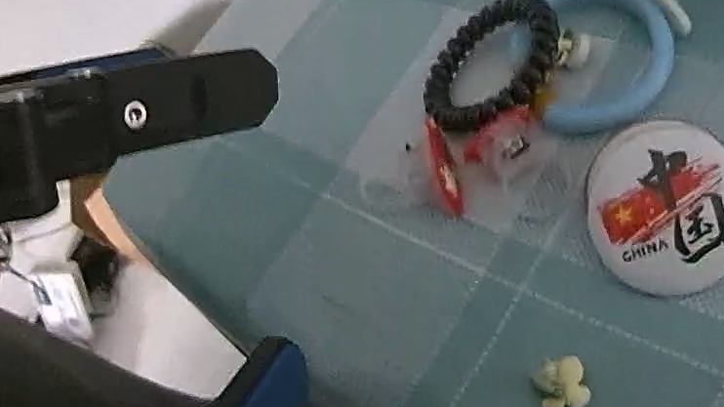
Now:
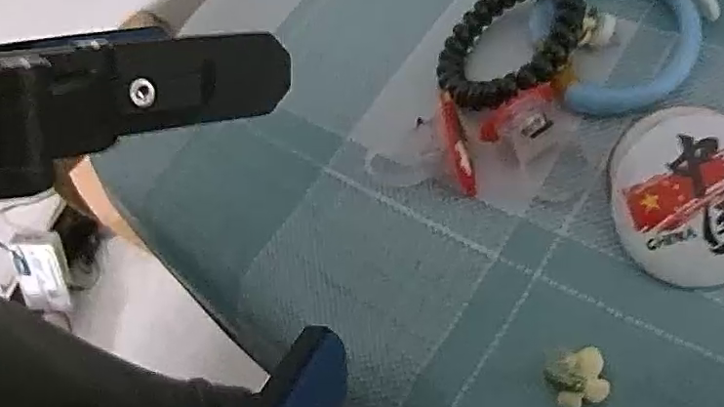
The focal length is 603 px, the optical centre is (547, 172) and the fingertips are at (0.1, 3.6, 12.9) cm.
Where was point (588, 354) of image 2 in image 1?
[568, 363]
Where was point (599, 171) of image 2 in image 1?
[578, 188]
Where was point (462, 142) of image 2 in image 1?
[447, 165]
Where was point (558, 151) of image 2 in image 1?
[539, 170]
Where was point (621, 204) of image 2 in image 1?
[596, 219]
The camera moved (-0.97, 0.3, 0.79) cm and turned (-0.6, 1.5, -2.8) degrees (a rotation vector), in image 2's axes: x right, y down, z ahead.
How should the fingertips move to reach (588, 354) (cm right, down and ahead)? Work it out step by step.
Same point in image 1: (568, 363)
Lens distortion: small
Corrected for the turn = (568, 363) rotated by (0.6, -1.5, 2.8) degrees = (543, 356)
Parallax in x = 543 − 588 = -45 px
Pixels from centre = 543 − 547 = -4 px
Depth = (focal length × move right − pixels from centre × move ahead) / parallax = (603 × (-0.97) − (-4) × 0.79) / (-45) = (-584.91 − (-3.16)) / (-45) = -581.75 / (-45) = 12.9 cm
Right of the camera = (x − centre x) × depth / focal length = (588 − 547) × 12.9 / 603 = 0.9 cm
Down from the camera = (y − centre y) × depth / focal length = (354 − 172) × 12.9 / 603 = 3.9 cm
From the fingertips = (right, down, depth) − fingertips = (0.9, 3.9, 12.9) − (0.1, 3.6, 12.9) = (0.8, 0.3, 0.0) cm
If I closed now, would that point be between the fingertips? yes
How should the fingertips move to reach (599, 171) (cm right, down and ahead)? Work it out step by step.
Same point in image 1: (578, 188)
Lens distortion: small
Corrected for the turn = (578, 188) rotated by (0.6, -1.5, 2.8) degrees = (562, 183)
Parallax in x = 562 − 599 = -37 px
Pixels from centre = 562 − 547 = 15 px
Depth = (focal length × move right − pixels from centre × move ahead) / parallax = (603 × (-0.97) − 15 × 0.79) / (-37) = (-584.91 − 11.85) / (-37) = -596.76 / (-37) = 16.1 cm
Right of the camera = (x − centre x) × depth / focal length = (599 − 547) × 16.1 / 603 = 1.4 cm
Down from the camera = (y − centre y) × depth / focal length = (171 − 172) × 16.1 / 603 = 0.0 cm
From the fingertips = (right, down, depth) − fingertips = (1.4, 0.0, 16.1) − (0.1, 3.6, 12.9) = (1.3, -3.6, 3.2) cm
If I closed now, would that point be between the fingertips? no
